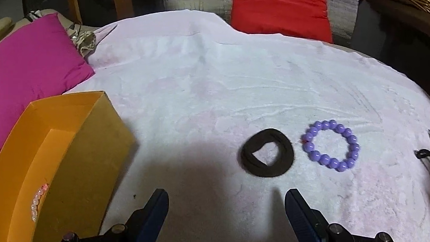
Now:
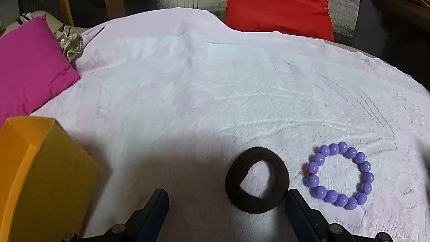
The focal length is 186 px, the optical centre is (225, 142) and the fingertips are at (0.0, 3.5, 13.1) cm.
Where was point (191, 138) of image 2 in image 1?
[210, 117]
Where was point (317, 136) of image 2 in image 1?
[312, 116]
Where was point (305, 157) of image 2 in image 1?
[302, 130]
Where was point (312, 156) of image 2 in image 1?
[308, 129]
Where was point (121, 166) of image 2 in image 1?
[149, 141]
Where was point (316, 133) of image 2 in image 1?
[311, 114]
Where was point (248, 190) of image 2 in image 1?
[260, 156]
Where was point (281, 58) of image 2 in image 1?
[282, 57]
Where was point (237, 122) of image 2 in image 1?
[247, 105]
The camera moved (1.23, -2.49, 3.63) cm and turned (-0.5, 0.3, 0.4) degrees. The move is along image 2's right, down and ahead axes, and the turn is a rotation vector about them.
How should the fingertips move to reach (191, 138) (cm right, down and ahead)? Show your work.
Match in image 1: (210, 117)
Lens distortion: small
Without the rotation = (210, 117) rotated by (0.5, -0.3, -0.4) degrees = (209, 115)
Shift in y = 115 - 138 = -23 px
Pixels from centre = 115 - 142 = -27 px
Depth = (focal length × move down - pixels from centre × move ahead) / shift = (186 × (-2.49) - (-27) × 3.63) / (-23) = (-463.14 - (-98.01)) / (-23) = -365.13 / (-23) = 15.9 cm
Right of the camera = (x - centre x) × depth / focal length = (191 - 225) × 15.9 / 186 = -2.9 cm
Down from the camera = (y - centre y) × depth / focal length = (138 - 142) × 15.9 / 186 = -0.3 cm
Offset = (right, down, depth) - fingertips = (-2.9, -0.3, 15.9) - (0.0, 3.5, 13.1) = (-2.9, -3.8, 2.8) cm
Is that point where the fingertips would close? no
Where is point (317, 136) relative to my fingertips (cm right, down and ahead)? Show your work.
Match in image 1: (312, 116)
Lens distortion: too large to triangulate
Depth by eye ≈ 15.4 cm
Right of the camera ≈ 8.4 cm
Down from the camera ≈ -0.6 cm
Offset = (right, down, depth) - fingertips = (8.4, -0.6, 15.4) - (0.0, 3.5, 13.1) = (8.4, -4.1, 2.3) cm
Is that point where the fingertips would close? no
